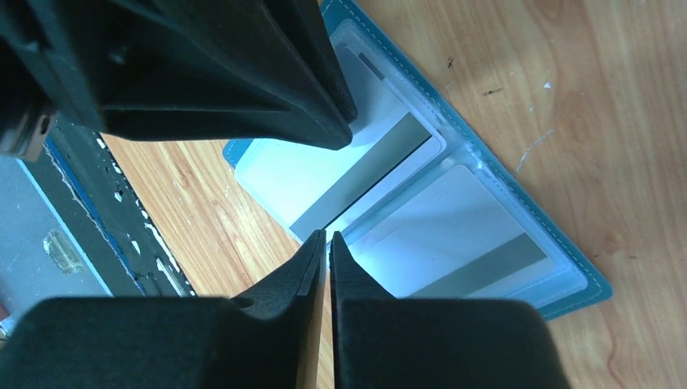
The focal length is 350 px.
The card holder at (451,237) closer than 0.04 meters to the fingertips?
nope
